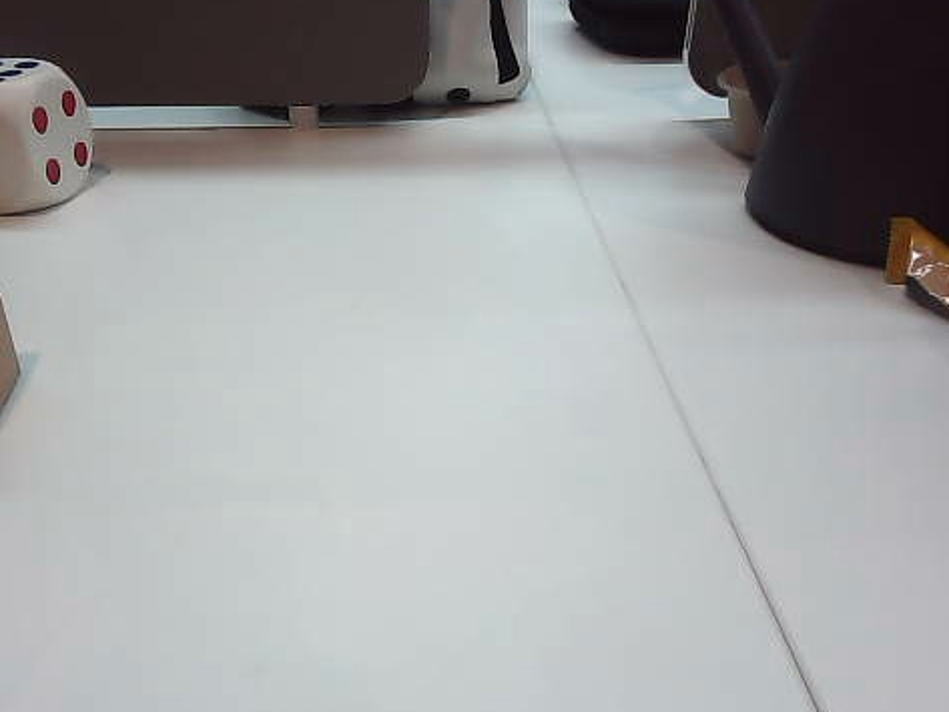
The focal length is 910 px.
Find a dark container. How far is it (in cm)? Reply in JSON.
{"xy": [897, 81], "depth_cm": 45.6}
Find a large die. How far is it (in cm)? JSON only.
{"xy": [1, 133], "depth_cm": 55.4}
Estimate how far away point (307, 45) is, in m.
0.692
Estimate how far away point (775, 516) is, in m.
0.329
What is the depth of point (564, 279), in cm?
49.3
